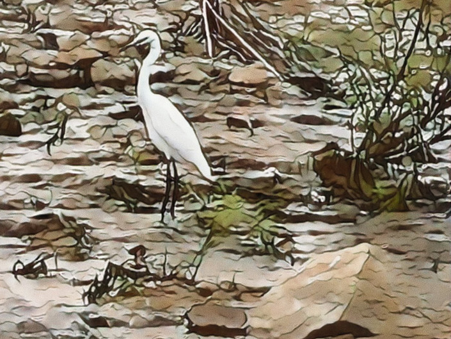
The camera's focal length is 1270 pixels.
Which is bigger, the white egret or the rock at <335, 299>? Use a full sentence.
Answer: Of the rock at <335, 299> and the white egret, the one you would call bigger is the white egret.
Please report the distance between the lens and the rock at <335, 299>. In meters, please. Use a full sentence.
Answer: Measured from the camera, the rock at <335, 299> is 3.72 meters away.
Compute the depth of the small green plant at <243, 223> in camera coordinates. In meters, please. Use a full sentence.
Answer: The small green plant at <243, 223> sits 3.72 meters from the camera.
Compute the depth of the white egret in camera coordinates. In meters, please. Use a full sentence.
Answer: Looking through the camera, the white egret is about 3.69 meters away.
